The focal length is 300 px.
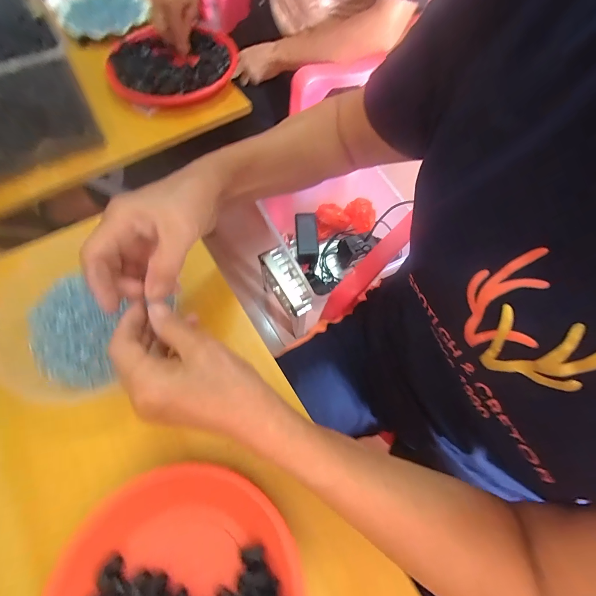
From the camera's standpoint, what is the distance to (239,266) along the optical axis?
2.988 ft

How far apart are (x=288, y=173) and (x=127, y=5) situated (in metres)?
0.746

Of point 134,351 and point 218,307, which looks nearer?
point 134,351

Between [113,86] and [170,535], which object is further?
[113,86]

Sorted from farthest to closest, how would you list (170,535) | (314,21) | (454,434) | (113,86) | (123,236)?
1. (314,21)
2. (113,86)
3. (454,434)
4. (170,535)
5. (123,236)

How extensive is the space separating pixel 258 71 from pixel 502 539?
85.7 centimetres

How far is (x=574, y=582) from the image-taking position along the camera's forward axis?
0.557ft

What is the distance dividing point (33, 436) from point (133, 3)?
88.6 cm

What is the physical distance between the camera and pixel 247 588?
0.795 ft

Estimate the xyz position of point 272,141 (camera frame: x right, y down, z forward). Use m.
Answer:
(-0.027, -0.169, 0.326)

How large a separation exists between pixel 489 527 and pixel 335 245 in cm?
64.1

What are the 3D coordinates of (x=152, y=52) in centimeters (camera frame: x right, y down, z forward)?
(-29.8, -50.0, 61.6)

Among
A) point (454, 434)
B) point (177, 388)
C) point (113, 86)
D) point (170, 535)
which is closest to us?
point (177, 388)

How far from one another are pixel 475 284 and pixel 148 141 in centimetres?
55.7

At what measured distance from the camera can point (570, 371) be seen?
16.1cm

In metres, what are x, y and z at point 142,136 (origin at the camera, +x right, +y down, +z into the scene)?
(-0.268, -0.278, 0.519)

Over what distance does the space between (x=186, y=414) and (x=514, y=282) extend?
0.728 feet

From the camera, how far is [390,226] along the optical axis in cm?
72.5

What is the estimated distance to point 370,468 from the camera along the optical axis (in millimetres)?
220

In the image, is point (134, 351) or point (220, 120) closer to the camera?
point (134, 351)

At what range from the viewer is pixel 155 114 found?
0.540 meters

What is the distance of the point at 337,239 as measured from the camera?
30.72 inches

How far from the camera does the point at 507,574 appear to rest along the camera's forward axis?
0.187 meters
